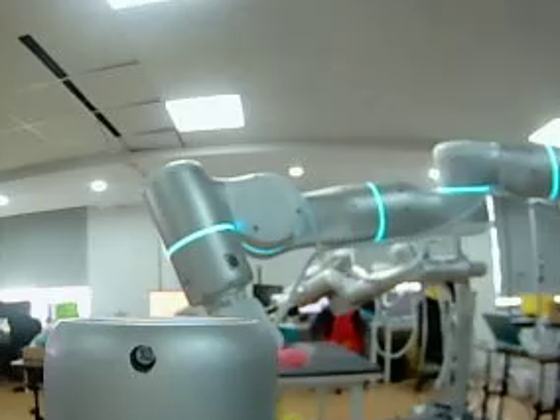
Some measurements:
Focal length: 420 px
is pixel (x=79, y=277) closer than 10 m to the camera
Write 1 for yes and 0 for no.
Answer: 1
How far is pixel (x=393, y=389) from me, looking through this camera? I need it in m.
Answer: 4.10 m
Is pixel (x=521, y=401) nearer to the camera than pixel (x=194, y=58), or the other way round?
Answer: Pixel (x=194, y=58)
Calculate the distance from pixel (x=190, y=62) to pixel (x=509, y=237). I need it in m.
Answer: 4.73 m
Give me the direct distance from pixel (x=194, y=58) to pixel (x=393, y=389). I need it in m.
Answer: 3.69 m
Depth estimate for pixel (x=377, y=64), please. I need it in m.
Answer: 2.93 m
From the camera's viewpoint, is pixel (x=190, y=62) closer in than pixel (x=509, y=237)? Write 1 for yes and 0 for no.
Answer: 1
